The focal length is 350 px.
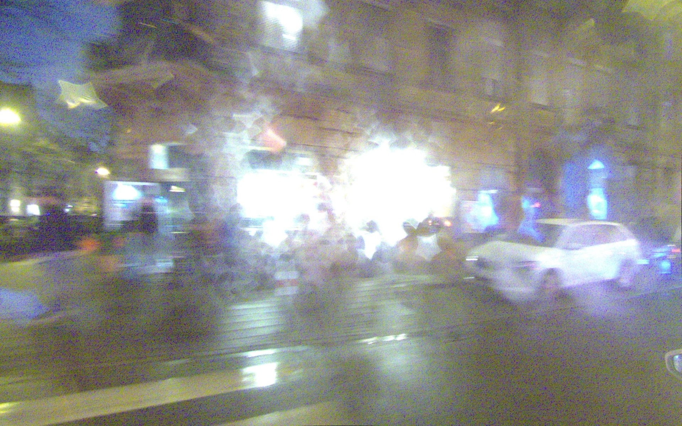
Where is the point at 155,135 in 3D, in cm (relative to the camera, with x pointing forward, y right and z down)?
(910, -490, -201)

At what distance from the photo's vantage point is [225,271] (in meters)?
6.73

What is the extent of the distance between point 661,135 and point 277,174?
770 inches

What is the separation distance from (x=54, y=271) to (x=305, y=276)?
4.67m

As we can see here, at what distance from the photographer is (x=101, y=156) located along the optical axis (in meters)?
35.0

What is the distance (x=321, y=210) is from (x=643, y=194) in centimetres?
1655

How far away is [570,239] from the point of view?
679cm

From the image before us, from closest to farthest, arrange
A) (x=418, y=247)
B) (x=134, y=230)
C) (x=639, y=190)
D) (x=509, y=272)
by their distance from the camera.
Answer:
1. (x=509, y=272)
2. (x=134, y=230)
3. (x=418, y=247)
4. (x=639, y=190)

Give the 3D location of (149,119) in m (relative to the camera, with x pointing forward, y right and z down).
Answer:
(8.96, -4.97, -2.38)

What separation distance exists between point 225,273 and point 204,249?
1.72 m

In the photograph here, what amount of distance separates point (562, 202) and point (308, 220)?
38.2 feet

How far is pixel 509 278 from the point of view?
6.56 metres

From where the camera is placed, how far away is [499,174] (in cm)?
1252

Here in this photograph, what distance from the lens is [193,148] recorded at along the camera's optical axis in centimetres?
837

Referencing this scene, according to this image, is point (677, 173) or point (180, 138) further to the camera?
point (677, 173)

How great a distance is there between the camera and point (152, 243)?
794cm

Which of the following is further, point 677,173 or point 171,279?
point 677,173

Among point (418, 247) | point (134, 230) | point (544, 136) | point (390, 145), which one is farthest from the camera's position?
point (544, 136)

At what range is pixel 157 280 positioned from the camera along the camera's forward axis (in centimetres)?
771

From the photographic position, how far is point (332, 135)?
952cm

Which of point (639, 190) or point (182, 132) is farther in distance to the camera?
point (639, 190)

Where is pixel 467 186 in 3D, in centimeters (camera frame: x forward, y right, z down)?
(1178, 418, -95)

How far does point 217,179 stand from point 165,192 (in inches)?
90.9
